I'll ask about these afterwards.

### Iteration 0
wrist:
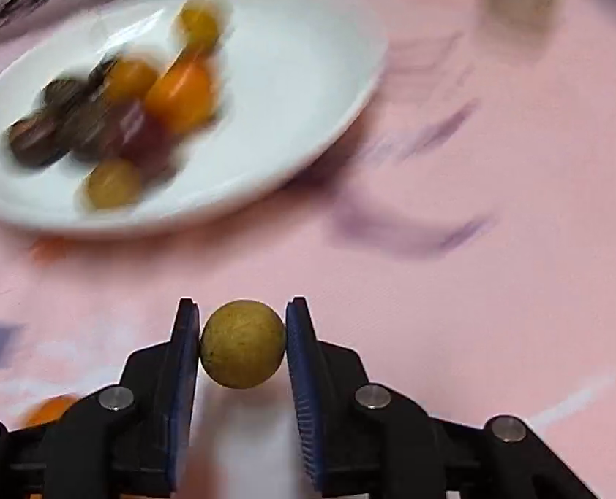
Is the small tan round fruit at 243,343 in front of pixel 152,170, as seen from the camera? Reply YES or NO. YES
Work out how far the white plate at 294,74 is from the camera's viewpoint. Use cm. It's about 26.6 centimetres away.
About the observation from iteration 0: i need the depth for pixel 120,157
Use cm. Pixel 120,157 sits about 18.9 centimetres away.

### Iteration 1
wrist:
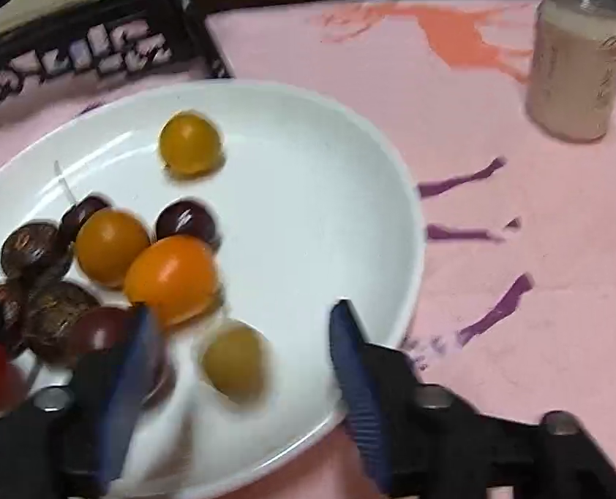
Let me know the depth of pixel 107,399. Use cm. Close to 8.1 centimetres.
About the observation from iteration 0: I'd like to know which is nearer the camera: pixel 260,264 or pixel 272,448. Pixel 272,448 sits closer.
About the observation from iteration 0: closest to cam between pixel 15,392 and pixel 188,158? That would be pixel 15,392.
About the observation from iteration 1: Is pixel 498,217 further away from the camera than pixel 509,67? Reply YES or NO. NO
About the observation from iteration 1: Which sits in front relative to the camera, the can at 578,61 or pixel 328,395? That would be pixel 328,395.
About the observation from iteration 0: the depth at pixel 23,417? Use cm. It's about 14.4 centimetres away.
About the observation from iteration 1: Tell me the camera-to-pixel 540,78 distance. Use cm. 24.5 centimetres, roughly.
